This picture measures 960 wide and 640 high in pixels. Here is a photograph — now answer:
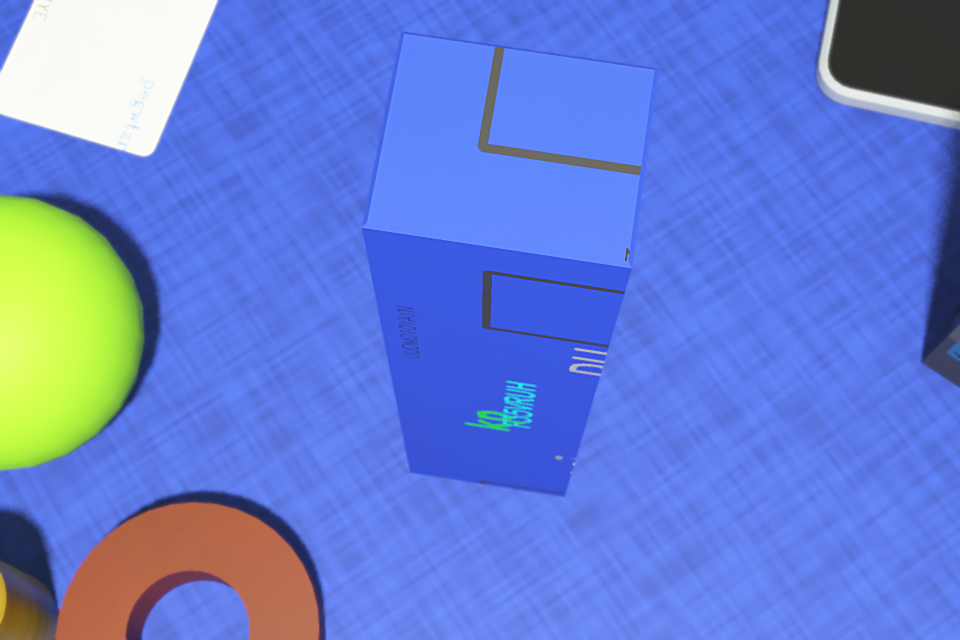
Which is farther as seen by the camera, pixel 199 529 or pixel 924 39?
pixel 924 39

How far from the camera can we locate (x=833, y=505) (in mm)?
409

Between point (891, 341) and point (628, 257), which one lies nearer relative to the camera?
point (628, 257)

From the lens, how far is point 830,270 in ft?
1.42

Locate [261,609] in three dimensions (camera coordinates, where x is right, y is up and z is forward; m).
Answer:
(-0.057, -0.075, 0.381)

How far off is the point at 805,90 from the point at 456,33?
4.29 inches

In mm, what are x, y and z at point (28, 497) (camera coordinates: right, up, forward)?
(-126, -50, 409)

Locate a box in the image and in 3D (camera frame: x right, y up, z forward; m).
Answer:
(503, 249), at (0.004, 0.011, 0.235)

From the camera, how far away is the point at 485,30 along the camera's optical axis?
45.6 cm

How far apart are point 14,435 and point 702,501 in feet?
0.61

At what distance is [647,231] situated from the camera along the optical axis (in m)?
0.43

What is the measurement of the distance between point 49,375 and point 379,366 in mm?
98

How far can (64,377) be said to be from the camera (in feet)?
1.19

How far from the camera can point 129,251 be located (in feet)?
1.42

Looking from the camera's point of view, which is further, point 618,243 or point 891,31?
point 891,31

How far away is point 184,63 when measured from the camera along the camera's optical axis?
1.479 ft

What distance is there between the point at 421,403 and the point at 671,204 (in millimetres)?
135

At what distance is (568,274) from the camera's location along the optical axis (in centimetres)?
24.1
